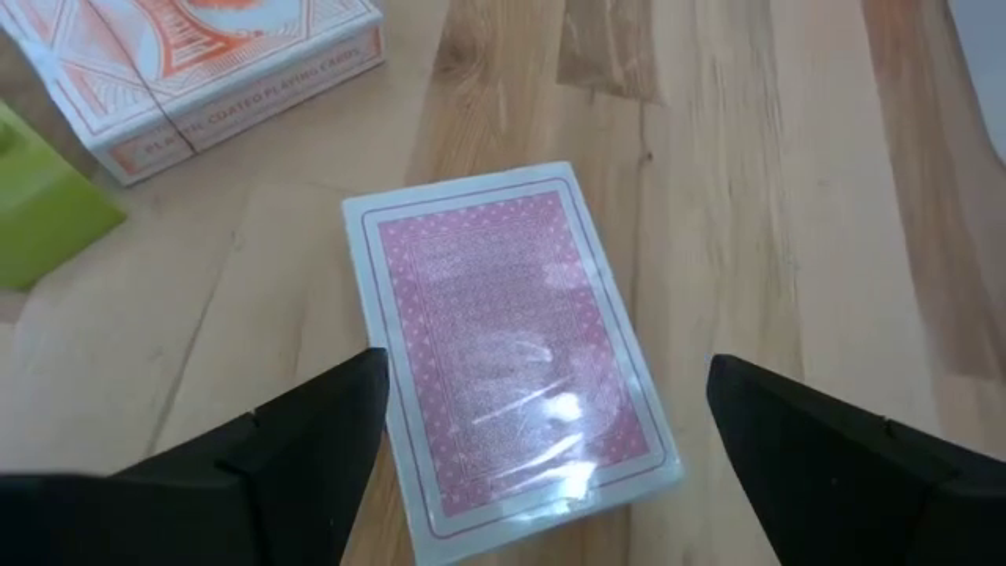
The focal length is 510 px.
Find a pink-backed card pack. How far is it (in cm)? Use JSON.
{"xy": [532, 442], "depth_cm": 11.9}
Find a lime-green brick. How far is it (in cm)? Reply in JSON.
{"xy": [57, 213], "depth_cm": 12.9}
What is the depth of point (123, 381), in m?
0.128
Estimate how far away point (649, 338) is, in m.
0.152
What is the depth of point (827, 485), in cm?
7.3
